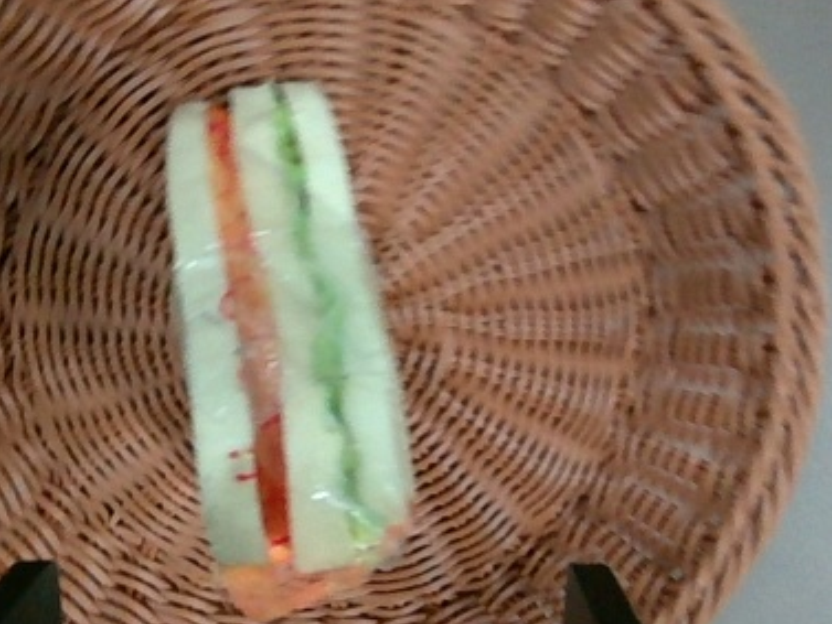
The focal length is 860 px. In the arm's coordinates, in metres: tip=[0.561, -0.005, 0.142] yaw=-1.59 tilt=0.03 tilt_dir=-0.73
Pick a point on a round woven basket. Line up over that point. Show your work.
Round woven basket: pixel (581, 179)
Where the gripper would land: (323, 545)
Offset right in the image ≈ 0.082 m
Offset up in the image ≈ 0.075 m
Image right, in the arm's axes = (cos(yaw), sin(yaw)) = (cos(-1.59), sin(-1.59)) = (-0.019, -1.000)
Image up, in the arm's axes = (-sin(yaw), cos(yaw)) = (1.000, -0.019)
Move = offset right × image right + offset up × image up = 0.082 × (-0.019, -1.000) + 0.075 × (1.000, -0.019) = (0.073, -0.083) m
Goal = tip + move = (0.561, -0.005) + (0.073, -0.083) = (0.634, -0.088) m
Distance to move = √(0.073² + (-0.083)²) = 0.111 m
Lined up before the move (within 0.02 m)? 0.111 ≥ 0.02, so no
